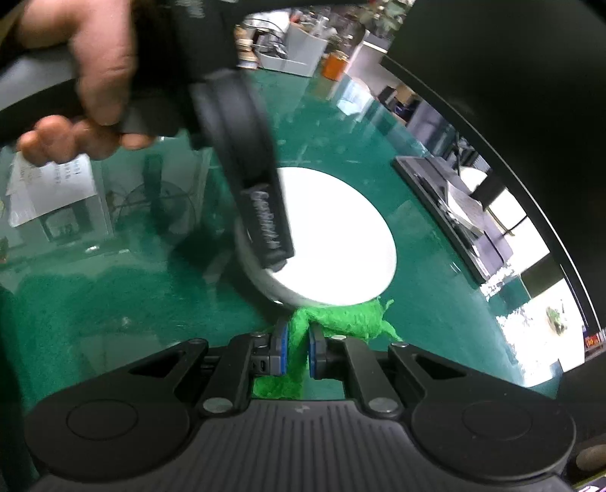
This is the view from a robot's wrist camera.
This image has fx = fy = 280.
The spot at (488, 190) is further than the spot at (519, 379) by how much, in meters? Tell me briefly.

I'd say 0.115 m.

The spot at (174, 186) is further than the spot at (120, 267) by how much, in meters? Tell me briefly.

I'd say 0.054 m.

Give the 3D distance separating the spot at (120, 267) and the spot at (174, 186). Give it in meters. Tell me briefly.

Somewhere around 0.089 m.

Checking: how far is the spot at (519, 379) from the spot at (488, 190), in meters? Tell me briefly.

It's about 0.290 m.

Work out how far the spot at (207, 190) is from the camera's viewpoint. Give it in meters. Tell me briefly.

About 0.236 m from the camera.

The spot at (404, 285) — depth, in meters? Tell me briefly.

Approximately 0.260 m.

